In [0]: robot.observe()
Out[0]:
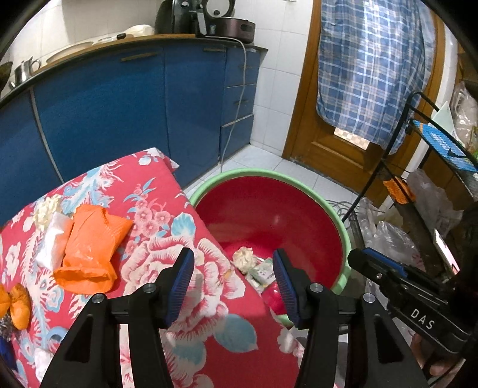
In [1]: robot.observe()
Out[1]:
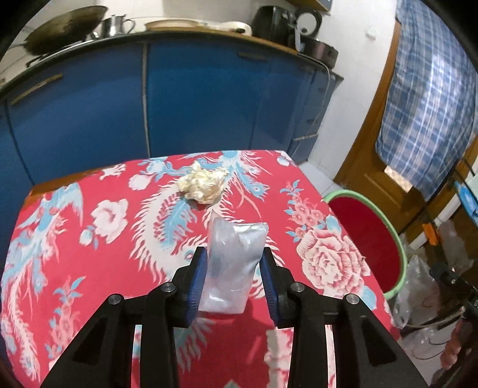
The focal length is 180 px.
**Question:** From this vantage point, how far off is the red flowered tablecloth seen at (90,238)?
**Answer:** The red flowered tablecloth seen at (90,238) sits 0.179 m from the camera.

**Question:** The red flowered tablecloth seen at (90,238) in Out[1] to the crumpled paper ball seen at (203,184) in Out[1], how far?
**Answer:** The crumpled paper ball seen at (203,184) in Out[1] lies at a distance from the red flowered tablecloth seen at (90,238) in Out[1] of about 0.166 m.

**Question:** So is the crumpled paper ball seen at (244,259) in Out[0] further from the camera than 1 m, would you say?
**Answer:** No

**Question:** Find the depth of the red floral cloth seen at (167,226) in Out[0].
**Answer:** The camera is separated from the red floral cloth seen at (167,226) in Out[0] by 0.198 m.

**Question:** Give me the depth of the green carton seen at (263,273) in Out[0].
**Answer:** The distance between the camera and the green carton seen at (263,273) in Out[0] comes out to 0.406 m.

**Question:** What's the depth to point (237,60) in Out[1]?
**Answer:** The z-distance from the camera to point (237,60) in Out[1] is 0.465 m.

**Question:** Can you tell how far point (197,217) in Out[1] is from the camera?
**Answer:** Point (197,217) in Out[1] has a depth from the camera of 0.232 m.

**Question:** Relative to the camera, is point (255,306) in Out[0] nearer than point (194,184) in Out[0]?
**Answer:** Yes

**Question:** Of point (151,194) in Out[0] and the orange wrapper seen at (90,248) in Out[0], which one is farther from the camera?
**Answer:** Of the two, the orange wrapper seen at (90,248) in Out[0] and point (151,194) in Out[0], the farther is point (151,194) in Out[0].

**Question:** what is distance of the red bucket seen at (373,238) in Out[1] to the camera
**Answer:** The depth at the red bucket seen at (373,238) in Out[1] is 0.362 m.

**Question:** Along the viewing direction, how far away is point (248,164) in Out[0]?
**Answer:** As far as I can tell, point (248,164) in Out[0] is 1.251 m from the camera.

